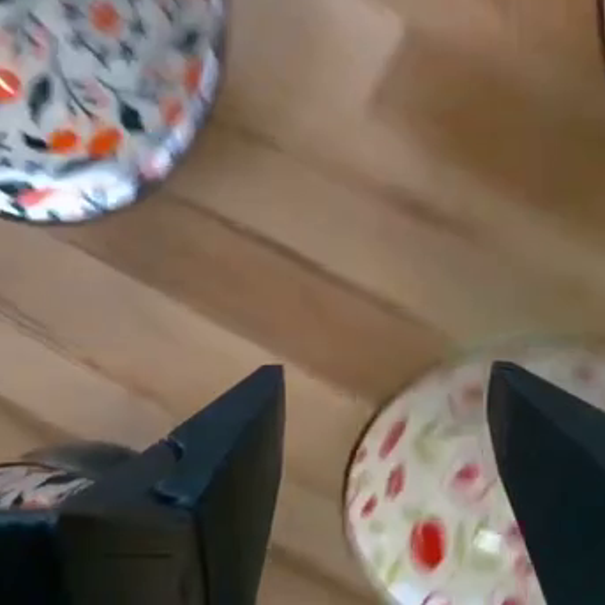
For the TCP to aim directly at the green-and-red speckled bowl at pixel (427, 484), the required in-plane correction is 1 inch right and 4 inches down.
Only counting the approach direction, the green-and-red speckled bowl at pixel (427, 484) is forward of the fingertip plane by 4 inches.
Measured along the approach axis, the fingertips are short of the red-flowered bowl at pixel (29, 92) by 4 inches.
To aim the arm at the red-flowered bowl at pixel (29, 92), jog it 5 inches left and 2 inches up.
